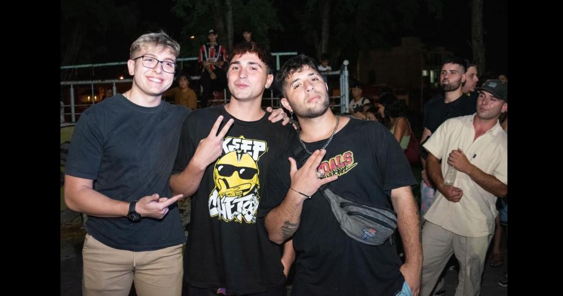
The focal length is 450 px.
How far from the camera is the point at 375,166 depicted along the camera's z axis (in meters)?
2.90

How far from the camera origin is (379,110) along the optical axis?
25.3 ft

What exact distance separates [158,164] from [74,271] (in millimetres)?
3996

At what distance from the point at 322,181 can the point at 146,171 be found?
1.27 m

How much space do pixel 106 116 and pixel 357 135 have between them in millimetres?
1724

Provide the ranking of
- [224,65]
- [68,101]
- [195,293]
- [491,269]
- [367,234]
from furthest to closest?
[68,101]
[224,65]
[491,269]
[195,293]
[367,234]

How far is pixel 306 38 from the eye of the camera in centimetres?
3244

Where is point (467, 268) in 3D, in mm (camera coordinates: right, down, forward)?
(1786, 1154, 4355)

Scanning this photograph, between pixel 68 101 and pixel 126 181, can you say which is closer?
pixel 126 181

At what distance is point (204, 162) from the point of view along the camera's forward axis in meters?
3.04

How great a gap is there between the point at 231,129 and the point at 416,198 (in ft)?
26.3

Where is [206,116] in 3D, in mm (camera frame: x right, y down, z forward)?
(-562, -236, 3385)

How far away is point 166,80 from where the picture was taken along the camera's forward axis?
3.32 meters

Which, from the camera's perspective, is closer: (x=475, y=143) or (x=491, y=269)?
(x=475, y=143)

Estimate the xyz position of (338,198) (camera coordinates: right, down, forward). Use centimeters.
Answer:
(36, 32, 286)

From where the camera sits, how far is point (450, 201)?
4469 millimetres

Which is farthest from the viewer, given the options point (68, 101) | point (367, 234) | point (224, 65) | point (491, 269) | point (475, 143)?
point (68, 101)

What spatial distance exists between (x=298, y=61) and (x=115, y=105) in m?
1.33

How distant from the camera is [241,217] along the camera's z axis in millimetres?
3242

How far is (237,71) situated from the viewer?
3.48 m

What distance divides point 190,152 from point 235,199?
1.59 ft

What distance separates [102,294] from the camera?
3.19 meters

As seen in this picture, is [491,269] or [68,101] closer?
[491,269]
